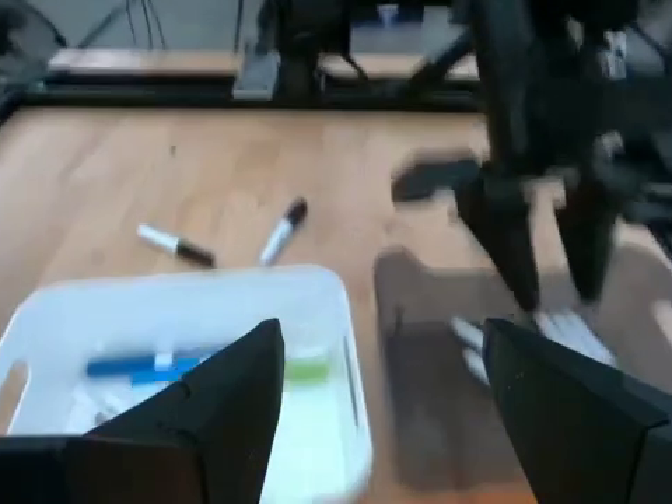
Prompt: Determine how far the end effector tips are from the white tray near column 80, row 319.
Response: I'd put it at 25.4 cm.

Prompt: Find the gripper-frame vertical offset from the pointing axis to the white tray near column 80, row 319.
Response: It's 8.2 cm down in the gripper's frame.

